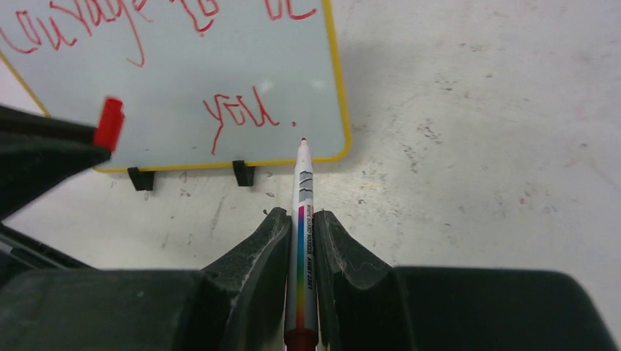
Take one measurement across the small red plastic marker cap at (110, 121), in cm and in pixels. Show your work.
True span ≈ 3.4 cm
Endpoints: (103, 147), (117, 99)
Span in pixels = √((117 − 103)² + (147 − 99)²) = 50 px
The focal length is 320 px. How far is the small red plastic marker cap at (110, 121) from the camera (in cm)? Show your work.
Depth = focal length × true span / span in pixels = 320 × 3.4 / 50 = 21.8 cm
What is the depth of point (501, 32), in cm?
33.2
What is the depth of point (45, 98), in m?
0.349
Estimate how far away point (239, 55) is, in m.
0.275
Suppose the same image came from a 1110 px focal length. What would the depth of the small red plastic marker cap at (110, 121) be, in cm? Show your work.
Depth = focal length × true span / span in pixels = 1110 × 3.4 / 50 = 75.5 cm
